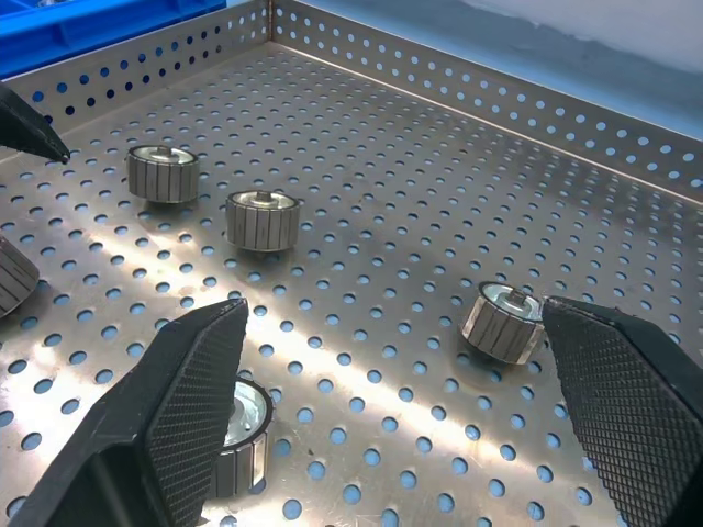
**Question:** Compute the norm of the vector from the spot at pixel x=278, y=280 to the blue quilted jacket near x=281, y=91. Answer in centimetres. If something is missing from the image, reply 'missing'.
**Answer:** missing

